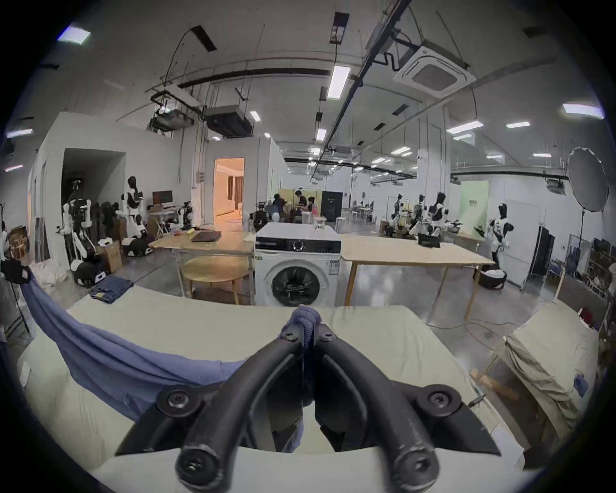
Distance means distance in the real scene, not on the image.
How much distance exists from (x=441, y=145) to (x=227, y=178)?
787.7cm

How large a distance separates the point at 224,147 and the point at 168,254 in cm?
432.3

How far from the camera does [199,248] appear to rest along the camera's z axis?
4.002ft

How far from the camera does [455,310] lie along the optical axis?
182.3 centimetres

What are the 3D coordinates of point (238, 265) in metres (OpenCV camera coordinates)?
(-0.681, 0.187, 1.710)

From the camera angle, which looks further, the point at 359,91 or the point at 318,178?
the point at 318,178

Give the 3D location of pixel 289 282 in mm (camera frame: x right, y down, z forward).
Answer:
(-136, 258, 1300)

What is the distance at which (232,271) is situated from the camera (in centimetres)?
156.0

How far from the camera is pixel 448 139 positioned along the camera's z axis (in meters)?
4.51

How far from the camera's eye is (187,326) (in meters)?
0.63

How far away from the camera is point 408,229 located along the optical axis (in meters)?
4.90

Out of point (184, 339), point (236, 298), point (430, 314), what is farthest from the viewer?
point (430, 314)

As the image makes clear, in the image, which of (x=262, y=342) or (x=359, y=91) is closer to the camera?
(x=262, y=342)

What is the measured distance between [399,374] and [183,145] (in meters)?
7.02

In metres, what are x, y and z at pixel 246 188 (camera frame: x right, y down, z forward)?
(-2.060, -1.948, 5.746)

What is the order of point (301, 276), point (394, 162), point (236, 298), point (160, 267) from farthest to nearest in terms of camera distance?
point (394, 162) > point (160, 267) > point (236, 298) > point (301, 276)

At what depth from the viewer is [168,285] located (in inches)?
74.49

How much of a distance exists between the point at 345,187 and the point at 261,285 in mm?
7190

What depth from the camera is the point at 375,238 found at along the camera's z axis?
1.87 meters

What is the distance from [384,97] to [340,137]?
10.366ft

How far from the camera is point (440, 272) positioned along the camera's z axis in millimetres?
3023

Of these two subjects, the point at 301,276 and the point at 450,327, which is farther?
the point at 450,327

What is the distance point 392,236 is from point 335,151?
4498 mm
